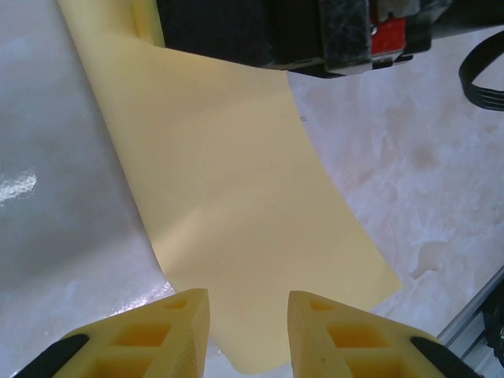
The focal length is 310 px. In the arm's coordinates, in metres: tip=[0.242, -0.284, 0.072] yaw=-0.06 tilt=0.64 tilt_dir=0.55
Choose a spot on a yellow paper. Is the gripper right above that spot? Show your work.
Yellow paper: pixel (249, 222)
Spot straight below the gripper: (183, 253)
Offset right in the picture ~ 0.034 m
Offset up in the picture ~ 0.012 m
Picture right, in the arm's axes = (cos(yaw), sin(yaw)) = (cos(-0.06), sin(-0.06)) = (0.998, -0.060)
Picture up, in the arm's axes = (-sin(yaw), cos(yaw)) = (0.060, 0.998)
Move = offset right * picture right + offset up * picture up = 0.034 * (0.998, -0.060) + 0.012 * (0.060, 0.998) = (0.035, 0.010) m
Goal = tip + move = (0.242, -0.284) + (0.035, 0.010) = (0.277, -0.274) m
Distance to move = sqrt(0.035**2 + 0.010**2) = 0.036 m
Lined up (within 0.02 m)? 0.036 >= 0.02, so no
